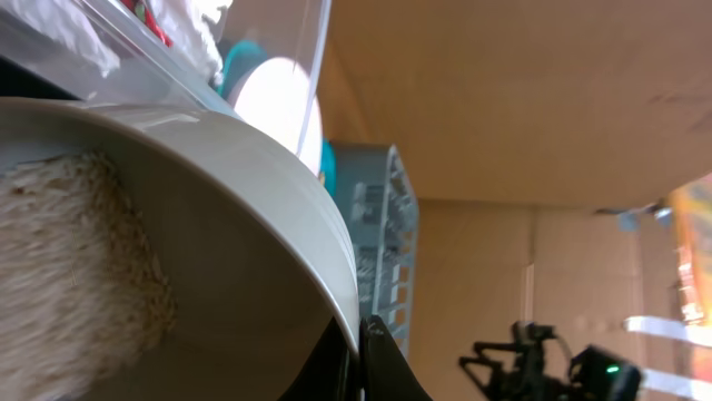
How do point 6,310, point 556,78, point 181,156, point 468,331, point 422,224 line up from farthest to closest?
point 422,224 → point 468,331 → point 556,78 → point 6,310 → point 181,156

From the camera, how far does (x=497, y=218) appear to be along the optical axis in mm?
1190

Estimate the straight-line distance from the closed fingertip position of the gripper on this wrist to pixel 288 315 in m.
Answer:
0.050

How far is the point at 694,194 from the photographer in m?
1.056

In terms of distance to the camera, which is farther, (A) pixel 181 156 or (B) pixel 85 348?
(B) pixel 85 348

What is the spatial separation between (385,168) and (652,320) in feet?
3.166

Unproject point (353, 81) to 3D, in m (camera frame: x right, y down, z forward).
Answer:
(-0.011, -0.225, 0.678)

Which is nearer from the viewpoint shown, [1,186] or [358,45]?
[1,186]

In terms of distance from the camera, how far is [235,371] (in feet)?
0.445

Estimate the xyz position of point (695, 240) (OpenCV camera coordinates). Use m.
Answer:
(0.969, 0.109, 1.029)

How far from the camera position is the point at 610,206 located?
41.74 inches

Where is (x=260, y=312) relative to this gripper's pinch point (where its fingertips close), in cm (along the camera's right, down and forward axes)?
(-3.8, 1.0, 4.7)

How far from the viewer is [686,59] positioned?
20.26 inches

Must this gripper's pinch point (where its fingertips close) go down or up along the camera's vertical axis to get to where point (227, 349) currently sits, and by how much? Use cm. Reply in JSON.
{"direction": "down", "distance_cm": 2.4}

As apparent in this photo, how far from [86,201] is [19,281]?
2.9 centimetres

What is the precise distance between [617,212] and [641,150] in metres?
0.407

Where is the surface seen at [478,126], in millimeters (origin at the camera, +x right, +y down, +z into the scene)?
(256, -161, 770)

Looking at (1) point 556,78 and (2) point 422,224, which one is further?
(2) point 422,224

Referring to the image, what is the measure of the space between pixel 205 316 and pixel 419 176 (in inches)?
37.91

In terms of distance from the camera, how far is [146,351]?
135 millimetres

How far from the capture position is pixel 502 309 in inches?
43.81

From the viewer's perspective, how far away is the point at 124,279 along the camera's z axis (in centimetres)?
12.9

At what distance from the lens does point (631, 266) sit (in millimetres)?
1042

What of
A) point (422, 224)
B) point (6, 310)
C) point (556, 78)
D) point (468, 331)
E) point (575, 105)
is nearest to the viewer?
point (6, 310)

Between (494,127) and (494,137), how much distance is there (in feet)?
0.144

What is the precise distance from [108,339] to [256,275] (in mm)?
53

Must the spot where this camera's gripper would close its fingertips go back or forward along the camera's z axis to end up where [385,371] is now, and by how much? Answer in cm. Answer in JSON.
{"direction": "back", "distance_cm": 3.2}
